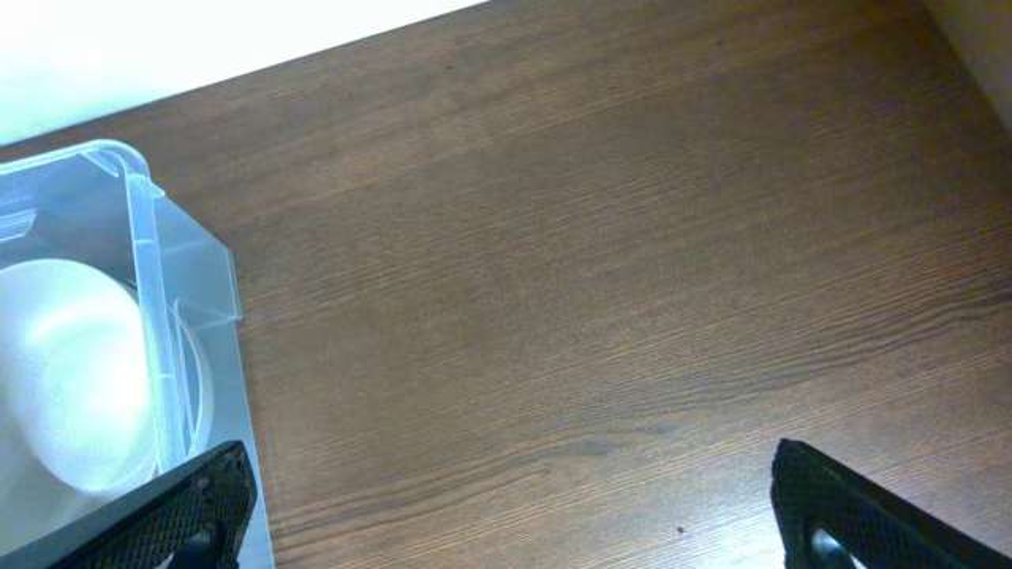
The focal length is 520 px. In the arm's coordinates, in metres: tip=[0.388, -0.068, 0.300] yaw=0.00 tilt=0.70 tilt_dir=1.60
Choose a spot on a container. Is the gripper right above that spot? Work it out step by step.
Container: pixel (89, 214)
Where the gripper would land: (511, 435)
Offset right in the picture ≈ -0.287 m
Offset up in the picture ≈ 0.142 m
Picture right, in the arm's axes = (cos(yaw), sin(yaw)) = (cos(0.00), sin(0.00)) = (1.000, 0.000)
Picture up, in the arm's axes = (-sin(yaw), cos(yaw)) = (0.000, 1.000)
Move = offset right × picture right + offset up × picture up = -0.287 × (1.000, 0.000) + 0.142 × (0.000, 1.000) = (-0.287, 0.142) m
New position = tip + move = (0.388, -0.068) + (-0.287, 0.142) = (0.101, 0.074) m
Distance to move = √((-0.287)² + 0.142²) = 0.320 m
Lined up (within 0.02 m)? 0.320 ≥ 0.02, so no
